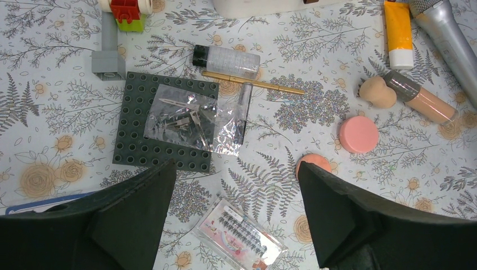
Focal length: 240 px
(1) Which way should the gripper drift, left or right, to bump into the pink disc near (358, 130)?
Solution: right
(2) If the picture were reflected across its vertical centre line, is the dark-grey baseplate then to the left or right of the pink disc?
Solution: right
